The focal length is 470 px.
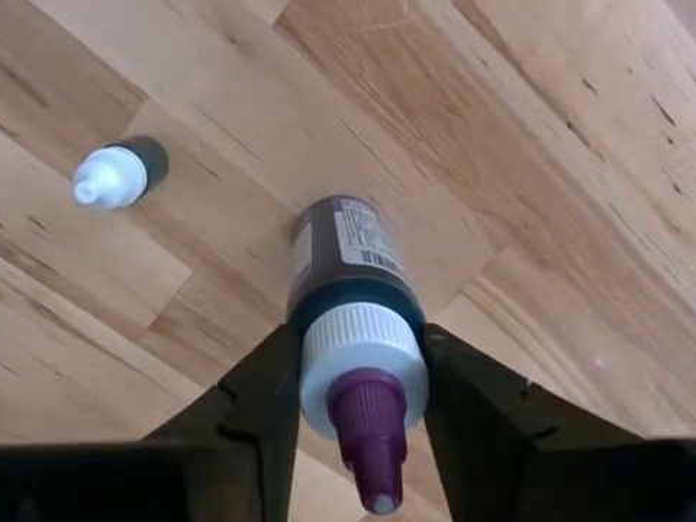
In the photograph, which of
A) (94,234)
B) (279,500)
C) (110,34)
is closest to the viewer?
(279,500)

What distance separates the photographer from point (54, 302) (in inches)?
7.11

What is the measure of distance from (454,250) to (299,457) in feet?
0.399

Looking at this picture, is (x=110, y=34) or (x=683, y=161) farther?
(x=683, y=161)

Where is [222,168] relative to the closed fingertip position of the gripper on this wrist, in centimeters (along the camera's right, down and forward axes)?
(-4.8, -5.2, 5.8)

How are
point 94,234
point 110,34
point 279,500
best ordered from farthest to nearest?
point 94,234 > point 110,34 > point 279,500

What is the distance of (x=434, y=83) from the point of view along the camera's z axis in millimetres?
164

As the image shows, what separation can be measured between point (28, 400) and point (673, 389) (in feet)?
0.956

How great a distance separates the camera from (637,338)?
211 mm

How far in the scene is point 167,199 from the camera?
6.70 inches

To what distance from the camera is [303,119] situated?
165mm

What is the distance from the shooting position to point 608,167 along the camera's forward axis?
181 millimetres

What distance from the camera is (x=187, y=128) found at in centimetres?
16.2

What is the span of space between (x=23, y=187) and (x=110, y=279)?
0.045 metres

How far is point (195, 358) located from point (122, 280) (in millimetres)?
45

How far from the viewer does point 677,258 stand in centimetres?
19.8

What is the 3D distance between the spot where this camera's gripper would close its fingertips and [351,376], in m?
0.021

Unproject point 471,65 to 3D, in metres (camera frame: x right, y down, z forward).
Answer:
(0.042, -0.067, 0.164)

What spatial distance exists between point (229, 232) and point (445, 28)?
0.342 feet

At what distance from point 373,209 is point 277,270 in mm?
45

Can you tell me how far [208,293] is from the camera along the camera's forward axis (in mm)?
186

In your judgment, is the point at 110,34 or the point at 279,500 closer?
the point at 279,500

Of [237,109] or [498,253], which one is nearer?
[237,109]

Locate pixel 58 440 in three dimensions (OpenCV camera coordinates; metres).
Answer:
(-0.134, 0.083, 0.206)

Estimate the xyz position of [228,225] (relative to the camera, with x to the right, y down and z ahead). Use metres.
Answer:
(-0.046, -0.013, 0.176)

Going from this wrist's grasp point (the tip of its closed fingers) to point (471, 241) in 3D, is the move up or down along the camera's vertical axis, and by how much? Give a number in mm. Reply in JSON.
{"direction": "up", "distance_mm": 27}

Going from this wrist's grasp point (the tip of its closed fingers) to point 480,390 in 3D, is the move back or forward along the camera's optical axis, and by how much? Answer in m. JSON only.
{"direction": "back", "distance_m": 0.037}
